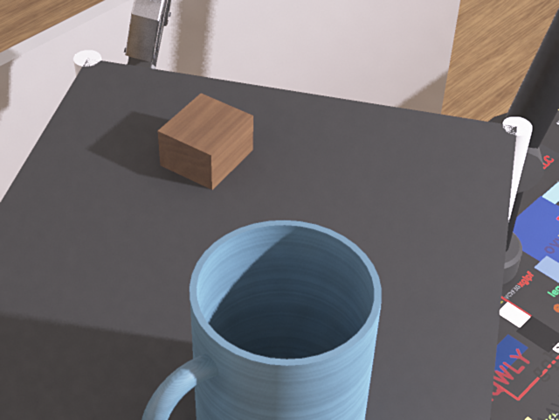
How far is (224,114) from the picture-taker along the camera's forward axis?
24.87 inches

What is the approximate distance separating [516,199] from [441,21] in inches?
33.60

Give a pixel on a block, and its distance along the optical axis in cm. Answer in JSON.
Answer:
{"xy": [205, 141], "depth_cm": 61.3}

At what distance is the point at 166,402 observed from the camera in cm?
41.8

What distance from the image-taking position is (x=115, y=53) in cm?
126.9

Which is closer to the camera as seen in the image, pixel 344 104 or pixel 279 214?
pixel 279 214

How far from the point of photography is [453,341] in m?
0.546

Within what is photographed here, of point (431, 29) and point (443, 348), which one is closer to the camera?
point (443, 348)

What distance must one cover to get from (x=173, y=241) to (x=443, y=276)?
153mm

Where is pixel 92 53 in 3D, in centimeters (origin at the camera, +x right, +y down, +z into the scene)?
(-12.9, -10.8, 71.9)

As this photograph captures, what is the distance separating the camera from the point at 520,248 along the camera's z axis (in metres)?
1.137

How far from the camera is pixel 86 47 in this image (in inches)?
48.28

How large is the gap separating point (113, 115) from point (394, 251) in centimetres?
20.8

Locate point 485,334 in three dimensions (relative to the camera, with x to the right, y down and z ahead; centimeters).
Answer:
(10.9, 6.6, 54.9)

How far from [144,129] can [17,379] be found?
20.0cm

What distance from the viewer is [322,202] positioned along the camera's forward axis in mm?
618

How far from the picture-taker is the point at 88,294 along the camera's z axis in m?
0.563
